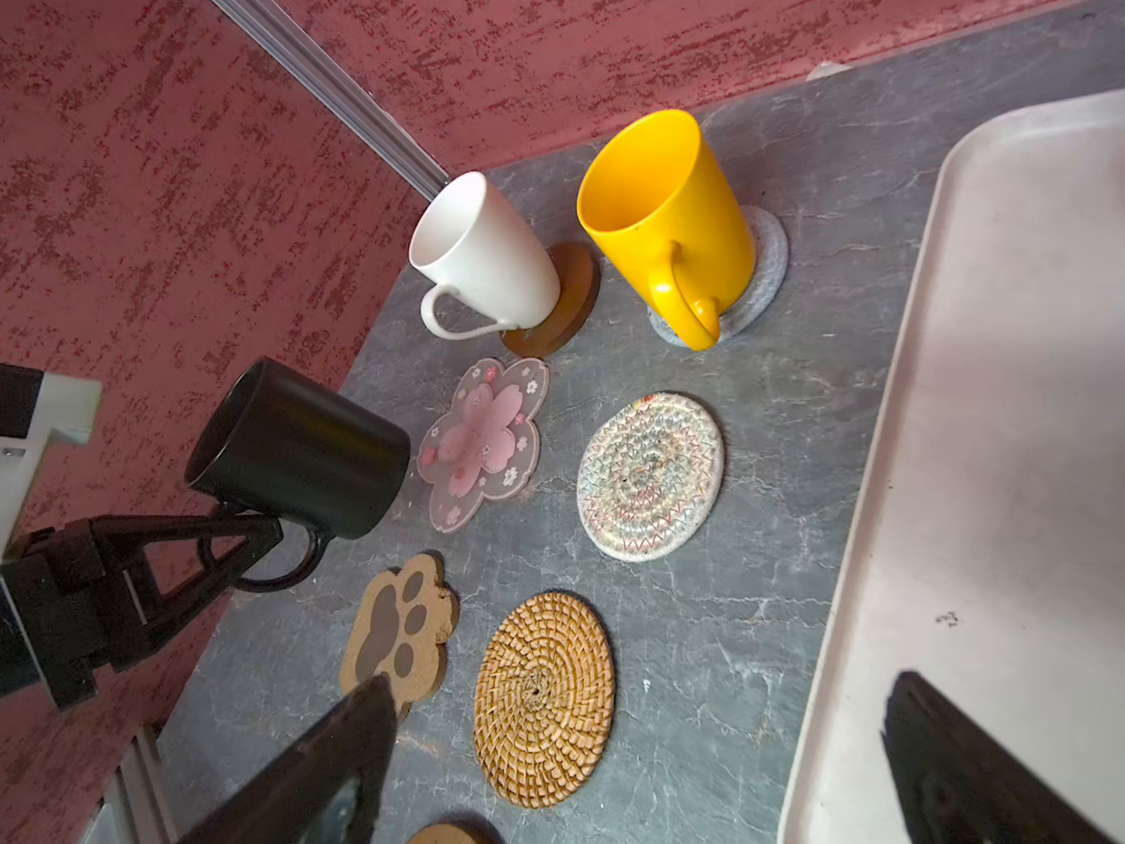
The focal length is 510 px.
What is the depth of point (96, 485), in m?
0.523
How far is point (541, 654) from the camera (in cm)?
31.2
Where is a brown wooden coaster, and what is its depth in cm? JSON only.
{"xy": [533, 344], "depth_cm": 43.4}
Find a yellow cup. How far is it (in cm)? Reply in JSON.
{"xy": [673, 200], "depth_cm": 25.8}
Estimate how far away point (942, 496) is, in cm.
23.0
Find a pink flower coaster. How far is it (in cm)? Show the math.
Position in the image: (484, 440)
Edges: (434, 526), (537, 359)
Apparent size = √((537 − 434)² + (526 − 359)²) = 196 px
Real size ≈ 15.6 cm
Distance from the camera = focal length × real size ÷ apparent size = 510 × 15.6 ÷ 196 = 40.6 cm
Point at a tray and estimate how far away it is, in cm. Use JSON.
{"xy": [1102, 559], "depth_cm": 19.3}
